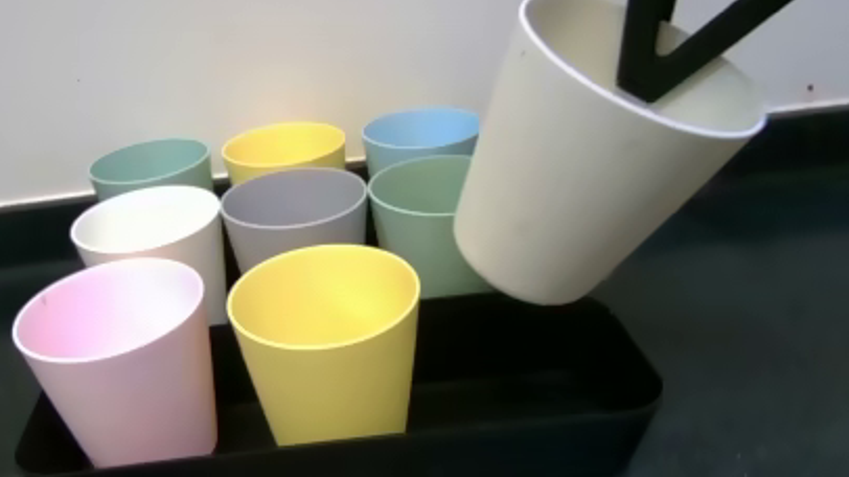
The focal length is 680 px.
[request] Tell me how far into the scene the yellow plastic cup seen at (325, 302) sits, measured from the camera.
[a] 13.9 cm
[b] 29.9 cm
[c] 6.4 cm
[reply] [b] 29.9 cm
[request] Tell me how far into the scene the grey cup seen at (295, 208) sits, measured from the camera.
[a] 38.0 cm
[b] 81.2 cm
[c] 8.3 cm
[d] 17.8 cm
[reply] [a] 38.0 cm
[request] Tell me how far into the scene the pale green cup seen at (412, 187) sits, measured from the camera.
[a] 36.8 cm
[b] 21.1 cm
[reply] [a] 36.8 cm
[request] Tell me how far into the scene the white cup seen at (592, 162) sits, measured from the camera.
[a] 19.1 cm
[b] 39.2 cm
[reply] [a] 19.1 cm
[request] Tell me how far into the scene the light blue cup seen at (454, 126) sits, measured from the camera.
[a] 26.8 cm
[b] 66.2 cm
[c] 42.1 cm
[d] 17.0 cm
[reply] [c] 42.1 cm
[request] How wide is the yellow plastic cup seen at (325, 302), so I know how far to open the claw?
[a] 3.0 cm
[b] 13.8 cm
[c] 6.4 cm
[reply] [c] 6.4 cm
